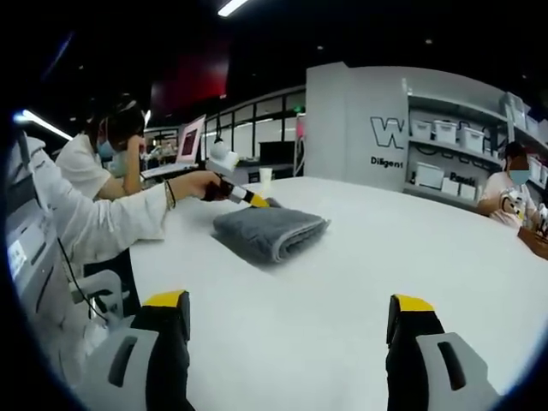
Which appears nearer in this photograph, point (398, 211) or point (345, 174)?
point (398, 211)

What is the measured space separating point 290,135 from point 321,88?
4.617 feet

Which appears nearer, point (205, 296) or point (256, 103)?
point (205, 296)

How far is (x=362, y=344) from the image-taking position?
13.6cm

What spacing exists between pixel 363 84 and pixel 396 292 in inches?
122.13

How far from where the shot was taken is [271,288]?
0.755ft

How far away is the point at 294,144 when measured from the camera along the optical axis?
3.035 metres

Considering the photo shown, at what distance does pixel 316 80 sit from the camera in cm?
245.8

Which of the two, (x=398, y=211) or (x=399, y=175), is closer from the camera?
(x=398, y=211)

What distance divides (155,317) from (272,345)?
12.8cm

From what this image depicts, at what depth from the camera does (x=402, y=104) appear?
1888mm

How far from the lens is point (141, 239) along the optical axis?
327 millimetres

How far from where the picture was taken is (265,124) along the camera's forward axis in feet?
13.469

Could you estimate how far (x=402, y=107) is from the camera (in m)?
1.897

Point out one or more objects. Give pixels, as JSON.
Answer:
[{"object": "sleeve", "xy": [94, 227]}]

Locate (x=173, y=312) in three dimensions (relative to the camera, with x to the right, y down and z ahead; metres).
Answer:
(-0.056, 0.051, 0.069)

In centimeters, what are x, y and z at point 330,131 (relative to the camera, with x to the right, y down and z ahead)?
(74.5, -128.9, 260.5)

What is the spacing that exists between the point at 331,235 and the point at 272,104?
4.340 meters
